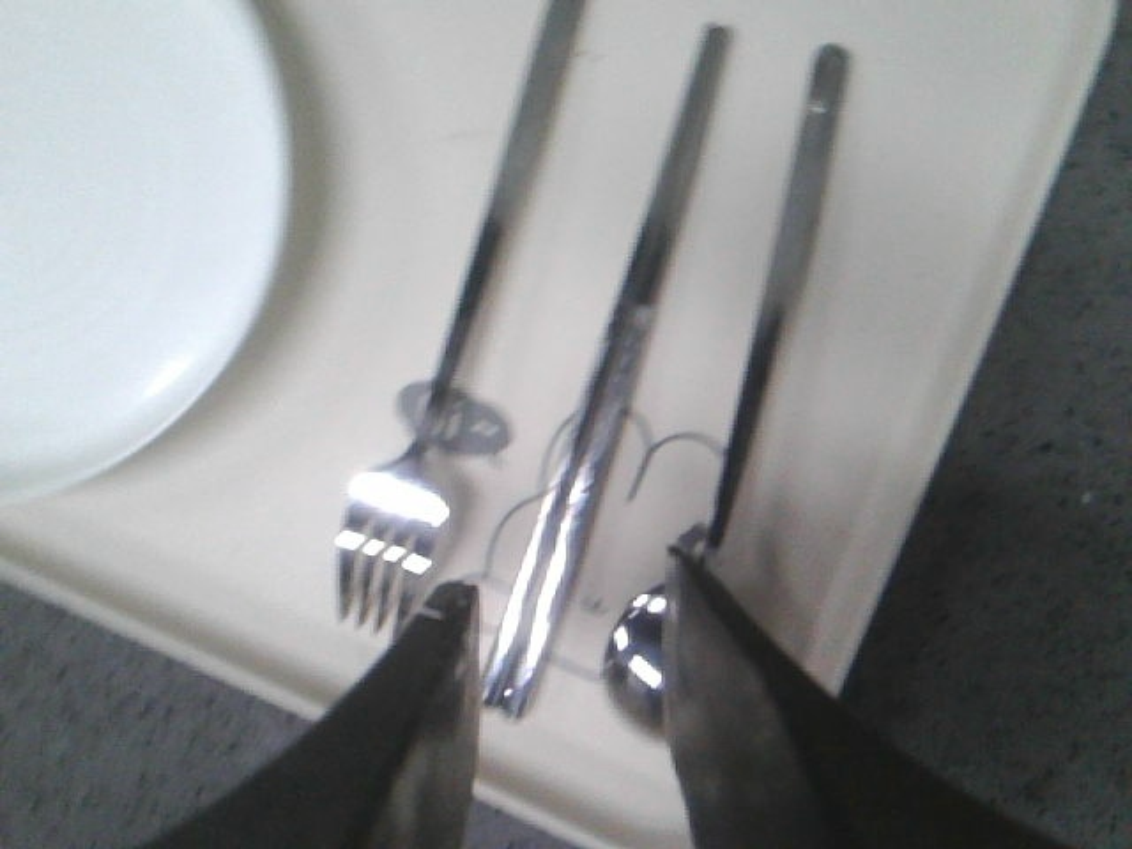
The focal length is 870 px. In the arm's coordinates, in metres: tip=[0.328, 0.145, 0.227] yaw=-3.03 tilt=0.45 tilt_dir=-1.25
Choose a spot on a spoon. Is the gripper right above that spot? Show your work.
Spoon: at (768, 354)
Spot straight below the gripper: (623, 559)
Gap right in the picture ~ 0.039 m
Gap up in the picture ~ 0.052 m
Picture right, in the arm's axes = (cos(yaw), sin(yaw)) = (cos(-3.03), sin(-3.03)) = (-0.994, -0.111)
Picture up, in the arm's axes = (-sin(yaw), cos(yaw)) = (0.111, -0.994)
Move = gap right * picture right + gap up * picture up = 0.039 * (-0.994, -0.111) + 0.052 * (0.111, -0.994) = (-0.033, -0.056) m
Target = tip + move = (0.328, 0.145) + (-0.033, -0.056) = (0.295, 0.089) m
Distance to move = sqrt((-0.033)**2 + (-0.056)**2) = 0.065 m
Lined up (within 0.02 m)? 0.065 >= 0.02, so no
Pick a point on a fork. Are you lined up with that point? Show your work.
Fork: at (397, 533)
Spot straight below the gripper: (623, 559)
Gap right in the picture ~ -0.059 m
Gap up in the picture ~ 0.009 m
Picture right, in the arm's axes = (cos(yaw), sin(yaw)) = (cos(-3.03), sin(-3.03)) = (-0.994, -0.111)
Picture up, in the arm's axes = (-sin(yaw), cos(yaw)) = (0.111, -0.994)
Move = gap right * picture right + gap up * picture up = -0.059 * (-0.994, -0.111) + 0.009 * (0.111, -0.994) = (0.060, -0.002) m
Target = tip + move = (0.328, 0.145) + (0.060, -0.002) = (0.388, 0.143) m
Distance to move = sqrt(0.060**2 + (-0.002)**2) = 0.060 m
Lined up (within 0.02 m)? 0.060 >= 0.02, so no
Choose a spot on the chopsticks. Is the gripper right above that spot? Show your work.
Chopsticks: at (609, 374)
Spot straight below the gripper: (623, 559)
Gap right in the picture ~ -0.002 m
Gap up in the picture ~ 0.048 m
Picture right, in the arm's axes = (cos(yaw), sin(yaw)) = (cos(-3.03), sin(-3.03)) = (-0.994, -0.111)
Picture up, in the arm's axes = (-sin(yaw), cos(yaw)) = (0.111, -0.994)
Move = gap right * picture right + gap up * picture up = -0.002 * (-0.994, -0.111) + 0.048 * (0.111, -0.994) = (0.007, -0.047) m
Target = tip + move = (0.328, 0.145) + (0.007, -0.047) = (0.335, 0.098) m
Distance to move = sqrt(0.007**2 + (-0.047)**2) = 0.048 m
Lined up (within 0.02 m)? 0.048 >= 0.02, so no
